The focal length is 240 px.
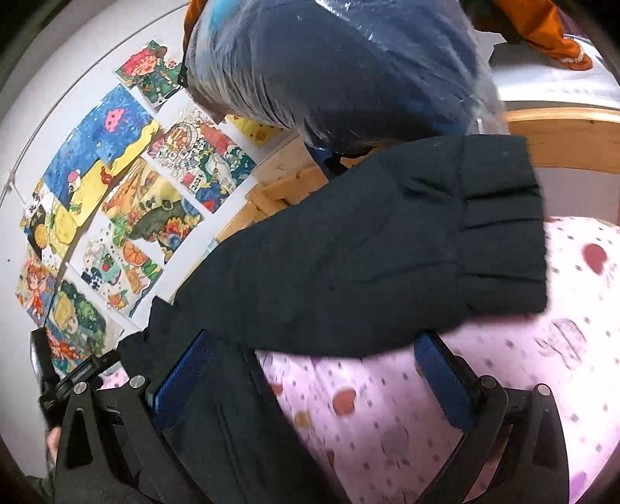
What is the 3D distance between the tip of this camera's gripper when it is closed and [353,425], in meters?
0.065

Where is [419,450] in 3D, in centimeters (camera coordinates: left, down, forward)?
(-5.0, 8.8, 7.9)

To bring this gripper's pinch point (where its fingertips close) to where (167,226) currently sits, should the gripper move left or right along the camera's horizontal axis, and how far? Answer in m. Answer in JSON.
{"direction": "left", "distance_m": 0.521}

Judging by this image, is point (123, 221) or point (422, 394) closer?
point (422, 394)

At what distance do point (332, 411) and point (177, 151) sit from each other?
908 mm

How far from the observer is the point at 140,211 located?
26.96 inches

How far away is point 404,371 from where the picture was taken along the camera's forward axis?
0.111m

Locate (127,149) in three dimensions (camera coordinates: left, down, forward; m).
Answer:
(0.674, -0.413, 0.608)

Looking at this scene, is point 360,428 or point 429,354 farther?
point 360,428

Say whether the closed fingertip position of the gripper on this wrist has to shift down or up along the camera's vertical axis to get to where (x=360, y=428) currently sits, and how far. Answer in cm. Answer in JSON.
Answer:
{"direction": "down", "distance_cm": 5.8}

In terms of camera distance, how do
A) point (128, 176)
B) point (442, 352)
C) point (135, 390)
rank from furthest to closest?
point (128, 176) → point (442, 352) → point (135, 390)

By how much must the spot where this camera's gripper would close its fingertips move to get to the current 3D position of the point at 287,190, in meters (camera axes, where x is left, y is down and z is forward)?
(0.069, -0.234, 0.508)

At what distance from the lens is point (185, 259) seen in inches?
31.28

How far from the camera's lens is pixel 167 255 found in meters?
0.760

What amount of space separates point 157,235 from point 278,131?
2.013ft

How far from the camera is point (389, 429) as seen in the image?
9.8 cm

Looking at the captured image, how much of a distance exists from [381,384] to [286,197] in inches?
25.51

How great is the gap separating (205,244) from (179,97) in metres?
0.602

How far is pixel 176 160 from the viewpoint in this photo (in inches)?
27.97

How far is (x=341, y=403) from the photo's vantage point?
13.3 cm

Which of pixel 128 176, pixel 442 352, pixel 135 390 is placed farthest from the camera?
pixel 128 176

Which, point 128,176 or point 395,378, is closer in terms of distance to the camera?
point 395,378

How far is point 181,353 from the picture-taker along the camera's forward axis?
82mm

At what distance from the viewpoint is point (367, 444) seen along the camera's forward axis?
0.102m

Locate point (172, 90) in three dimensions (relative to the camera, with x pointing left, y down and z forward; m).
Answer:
(0.538, -0.659, 0.625)

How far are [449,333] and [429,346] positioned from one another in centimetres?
2.0

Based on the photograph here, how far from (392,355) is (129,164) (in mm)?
957
